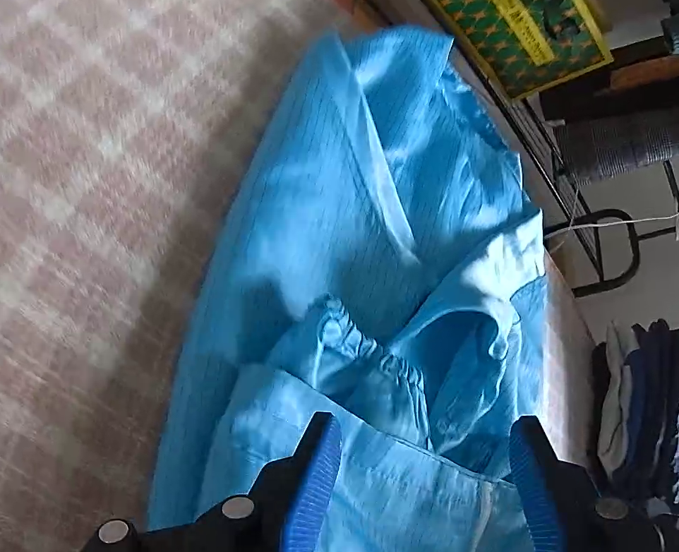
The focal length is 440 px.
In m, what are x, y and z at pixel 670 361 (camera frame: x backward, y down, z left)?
(-0.474, 0.112, -0.460)

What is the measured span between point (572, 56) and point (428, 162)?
669 millimetres

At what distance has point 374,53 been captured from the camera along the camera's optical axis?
0.951 feet

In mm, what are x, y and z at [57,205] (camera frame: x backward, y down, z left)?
(-155, -32, 120)

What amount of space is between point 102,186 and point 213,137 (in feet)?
0.23

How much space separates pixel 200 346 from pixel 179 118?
11.8 centimetres

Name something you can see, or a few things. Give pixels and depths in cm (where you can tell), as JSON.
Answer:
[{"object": "pink checked cover", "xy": [19, 166]}, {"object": "blue garment", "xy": [365, 307], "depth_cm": 23.4}, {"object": "yellow-framed box", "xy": [517, 14], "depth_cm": 69.5}]

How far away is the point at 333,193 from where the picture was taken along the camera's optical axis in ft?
0.76

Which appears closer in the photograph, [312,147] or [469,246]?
[312,147]

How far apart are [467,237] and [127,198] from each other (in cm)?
25.0

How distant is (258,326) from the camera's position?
18.7cm

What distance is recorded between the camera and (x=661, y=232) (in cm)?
107.7

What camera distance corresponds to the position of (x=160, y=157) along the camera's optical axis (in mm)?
194

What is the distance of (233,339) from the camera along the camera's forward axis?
0.18 m

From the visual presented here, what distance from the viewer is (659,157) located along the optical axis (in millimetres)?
668

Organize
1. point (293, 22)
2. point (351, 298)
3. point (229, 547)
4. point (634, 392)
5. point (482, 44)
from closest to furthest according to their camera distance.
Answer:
point (229, 547) → point (351, 298) → point (293, 22) → point (634, 392) → point (482, 44)

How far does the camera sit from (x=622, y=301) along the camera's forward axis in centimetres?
140.2

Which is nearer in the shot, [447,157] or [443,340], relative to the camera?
[443,340]
